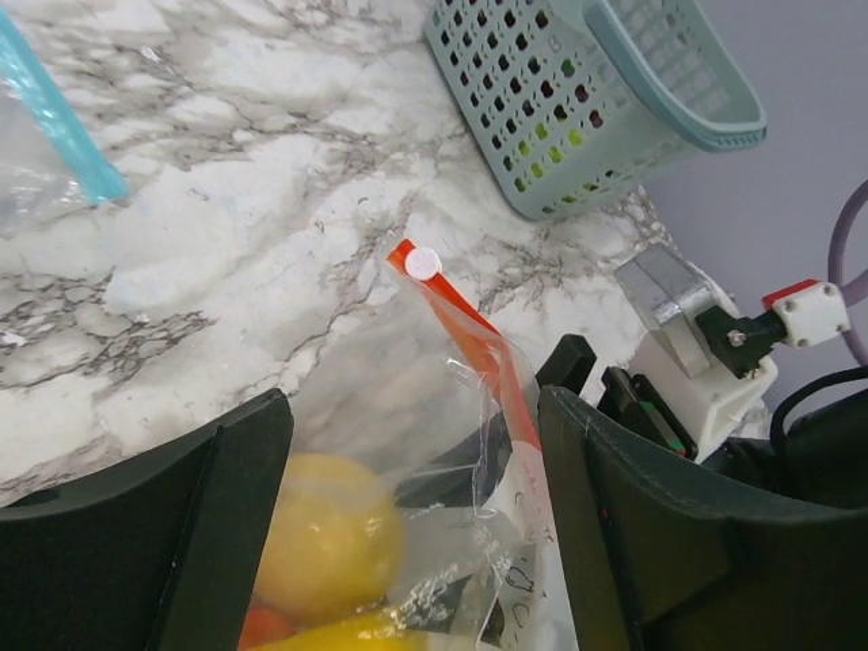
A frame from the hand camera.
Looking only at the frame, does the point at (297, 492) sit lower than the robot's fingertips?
Yes.
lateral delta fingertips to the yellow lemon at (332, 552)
Left 3.9 centimetres.
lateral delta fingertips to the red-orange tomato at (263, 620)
Left 6.4 centimetres.
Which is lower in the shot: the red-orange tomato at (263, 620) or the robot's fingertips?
The red-orange tomato at (263, 620).
